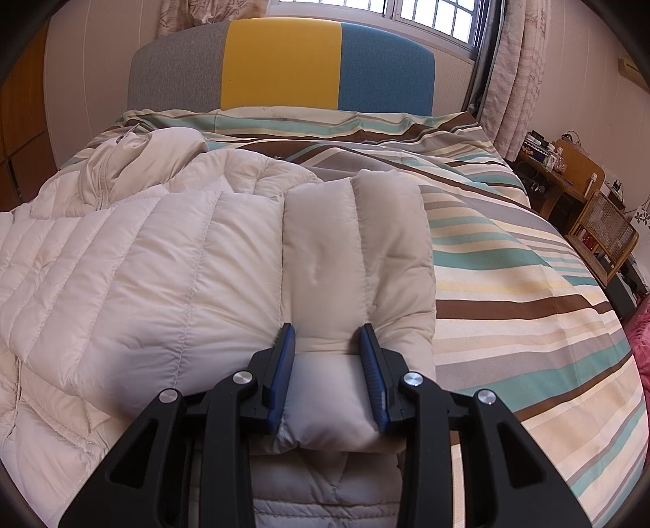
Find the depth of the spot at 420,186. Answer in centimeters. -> 21.6 cm
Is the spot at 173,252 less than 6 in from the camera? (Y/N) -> Y
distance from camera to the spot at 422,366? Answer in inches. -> 3.8 in
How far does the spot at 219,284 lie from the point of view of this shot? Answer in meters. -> 0.110 m
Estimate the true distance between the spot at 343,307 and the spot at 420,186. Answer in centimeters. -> 16.3 cm
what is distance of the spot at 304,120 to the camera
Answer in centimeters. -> 65.9 cm
